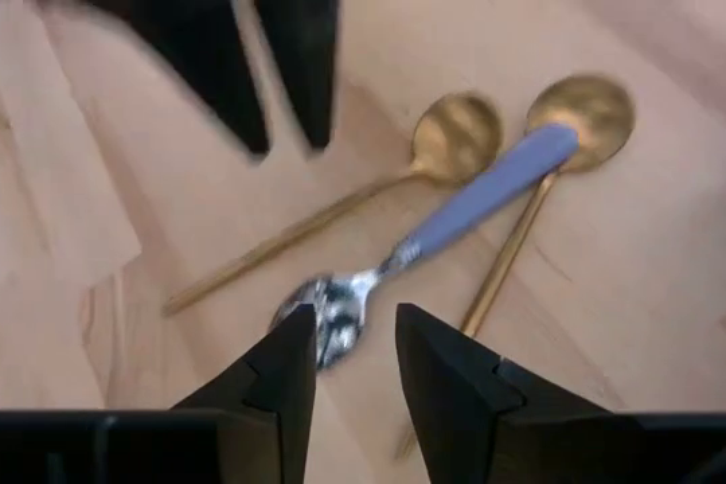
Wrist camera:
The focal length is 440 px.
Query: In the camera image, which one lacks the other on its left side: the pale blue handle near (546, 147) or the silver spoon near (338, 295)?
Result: The silver spoon
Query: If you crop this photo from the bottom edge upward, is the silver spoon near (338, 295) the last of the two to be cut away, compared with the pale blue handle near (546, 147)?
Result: No
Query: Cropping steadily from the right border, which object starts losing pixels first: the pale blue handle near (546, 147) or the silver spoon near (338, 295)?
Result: The pale blue handle
